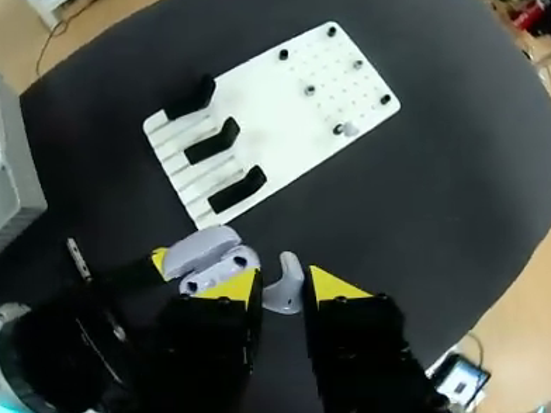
The case seen at [205, 252] vs the spot at [210, 215]: is the first one farther from the camera?
A: No B: Yes
A
The spot at [388, 254] vs the spot at [183, 285]: is the first one farther from the camera?
A: Yes B: No
A
Estimate depth: the spot at [464, 120].
A: 35.9 centimeters B: 209.4 centimeters C: 116.4 centimeters D: 64.7 centimeters
A
how far away is the spot at [271, 13] from the camera in this shot
A: 19.8 centimeters B: 35.4 centimeters C: 11.1 centimeters
B
How much distance separates the camera from the spot at [69, 89]?
A: 33.7 centimeters B: 20.8 centimeters
A
If I'm looking through this camera, how far away is the spot at [284, 207]?
A: 34.2 centimeters B: 19.5 centimeters C: 105.0 centimeters D: 59.9 centimeters
A
Determine the distance from the case seen at [205, 252] to the spot at [210, 215].
A: 17.6 centimeters B: 32.8 centimeters
A
Report the point-to-point distance between the spot at [271, 13] and the spot at [69, 89].
A: 32.1 centimeters B: 53.7 centimeters
A
